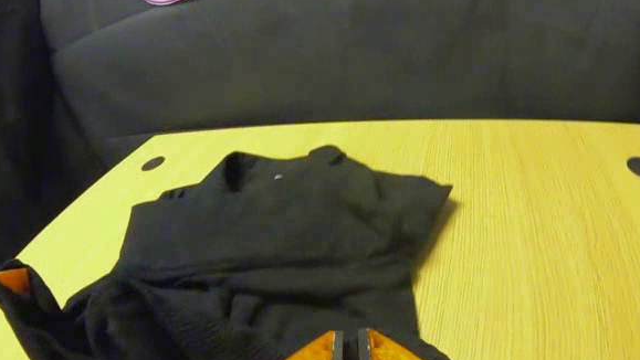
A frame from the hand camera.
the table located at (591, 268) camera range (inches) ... 10.3
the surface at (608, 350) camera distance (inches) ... 7.3
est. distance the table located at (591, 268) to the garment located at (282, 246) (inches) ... 11.8
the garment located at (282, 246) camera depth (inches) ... 13.1
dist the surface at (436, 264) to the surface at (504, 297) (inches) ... 2.9
